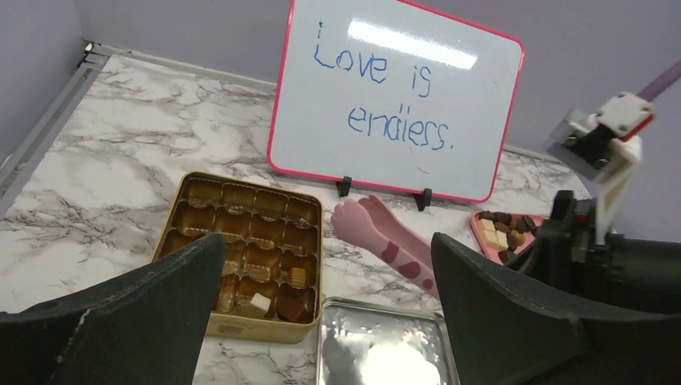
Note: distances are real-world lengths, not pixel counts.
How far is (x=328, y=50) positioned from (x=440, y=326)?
43.2cm

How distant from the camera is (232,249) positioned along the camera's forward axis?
1.345ft

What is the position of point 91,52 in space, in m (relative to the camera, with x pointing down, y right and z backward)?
(-0.256, -0.446, -0.609)

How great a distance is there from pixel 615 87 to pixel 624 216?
0.309 m

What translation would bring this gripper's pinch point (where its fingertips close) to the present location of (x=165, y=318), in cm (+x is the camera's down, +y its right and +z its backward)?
(1.5, -4.3, 5.2)

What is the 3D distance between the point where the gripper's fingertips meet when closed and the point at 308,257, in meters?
0.283

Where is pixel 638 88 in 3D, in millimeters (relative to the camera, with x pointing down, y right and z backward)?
(-255, 691, -808)

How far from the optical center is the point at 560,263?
0.669 ft

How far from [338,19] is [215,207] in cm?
33.0

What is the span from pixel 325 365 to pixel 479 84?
1.678 feet

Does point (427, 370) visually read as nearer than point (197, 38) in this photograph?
Yes

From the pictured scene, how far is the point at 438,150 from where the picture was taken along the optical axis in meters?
0.605

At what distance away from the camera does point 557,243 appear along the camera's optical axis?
0.659 feet

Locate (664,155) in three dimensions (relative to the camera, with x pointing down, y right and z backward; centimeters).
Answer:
(-9.4, 72.5, -77.7)

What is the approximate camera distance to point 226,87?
650 millimetres

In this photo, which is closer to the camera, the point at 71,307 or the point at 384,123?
the point at 71,307

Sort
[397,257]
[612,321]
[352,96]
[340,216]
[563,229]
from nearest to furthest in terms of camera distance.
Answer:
[612,321] < [563,229] < [397,257] < [340,216] < [352,96]

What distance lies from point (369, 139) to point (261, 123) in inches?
7.87

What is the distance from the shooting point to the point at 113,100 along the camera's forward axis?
536 mm

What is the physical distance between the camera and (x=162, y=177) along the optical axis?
479 millimetres

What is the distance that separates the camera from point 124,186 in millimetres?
450

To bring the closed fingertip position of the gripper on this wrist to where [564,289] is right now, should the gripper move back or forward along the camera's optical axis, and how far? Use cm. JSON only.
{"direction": "forward", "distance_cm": 5.9}

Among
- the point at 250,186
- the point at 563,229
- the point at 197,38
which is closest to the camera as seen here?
the point at 563,229

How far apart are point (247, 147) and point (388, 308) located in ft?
1.100

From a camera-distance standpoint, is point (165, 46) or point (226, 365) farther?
point (165, 46)

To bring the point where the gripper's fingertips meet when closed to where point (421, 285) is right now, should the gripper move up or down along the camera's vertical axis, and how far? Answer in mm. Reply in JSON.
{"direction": "down", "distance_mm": 58}

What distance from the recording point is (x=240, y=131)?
0.589 m
